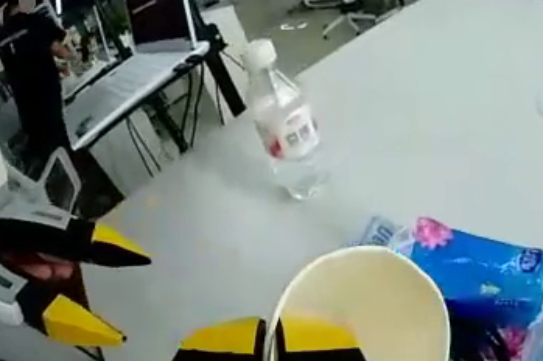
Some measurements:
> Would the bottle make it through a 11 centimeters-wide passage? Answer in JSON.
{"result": true}
